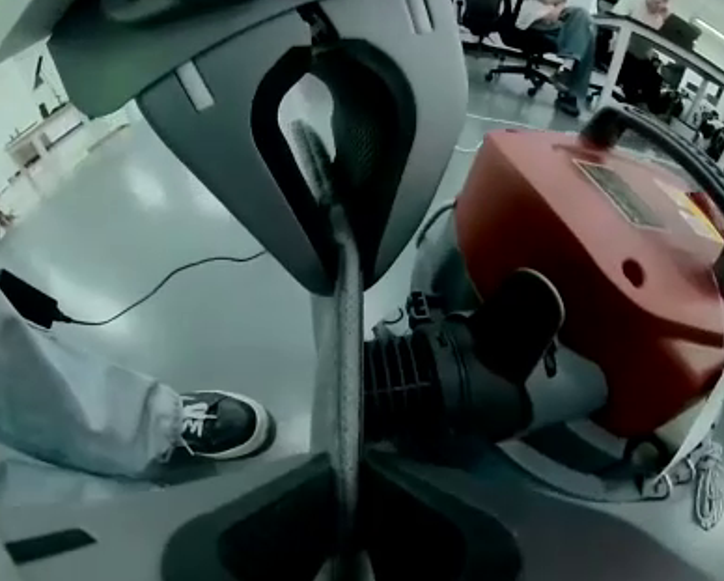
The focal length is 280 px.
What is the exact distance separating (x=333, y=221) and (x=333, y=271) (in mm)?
19

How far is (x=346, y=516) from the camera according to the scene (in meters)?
0.079

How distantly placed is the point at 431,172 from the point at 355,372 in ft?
0.243

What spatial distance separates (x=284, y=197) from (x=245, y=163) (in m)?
0.014

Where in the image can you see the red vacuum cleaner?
[631, 255]

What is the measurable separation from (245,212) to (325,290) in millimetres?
40

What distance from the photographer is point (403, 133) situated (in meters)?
0.079

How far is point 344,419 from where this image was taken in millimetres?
99

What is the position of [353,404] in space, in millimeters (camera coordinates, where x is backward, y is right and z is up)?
(-100, -3, -43)

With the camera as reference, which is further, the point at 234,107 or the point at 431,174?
the point at 431,174

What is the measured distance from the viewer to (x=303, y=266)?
94 mm

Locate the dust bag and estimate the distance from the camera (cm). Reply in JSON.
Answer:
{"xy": [340, 301], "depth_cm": 9.3}

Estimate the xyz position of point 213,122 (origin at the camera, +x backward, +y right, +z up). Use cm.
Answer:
(-5.9, -3.6, 4.2)

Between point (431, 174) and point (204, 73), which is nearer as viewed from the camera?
point (204, 73)

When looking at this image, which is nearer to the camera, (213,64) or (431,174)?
(213,64)

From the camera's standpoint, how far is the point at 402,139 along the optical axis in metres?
0.080

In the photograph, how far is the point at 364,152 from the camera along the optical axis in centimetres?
9.7

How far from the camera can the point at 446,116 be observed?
76 millimetres

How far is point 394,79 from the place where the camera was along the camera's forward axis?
0.068 m
